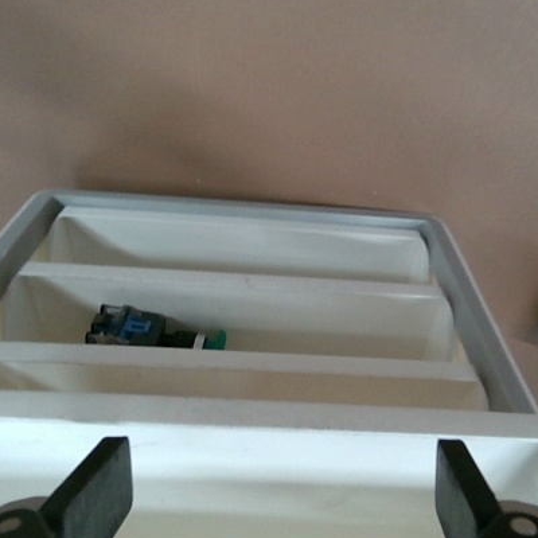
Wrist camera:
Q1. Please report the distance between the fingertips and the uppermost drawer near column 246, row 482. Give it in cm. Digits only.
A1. 3.8

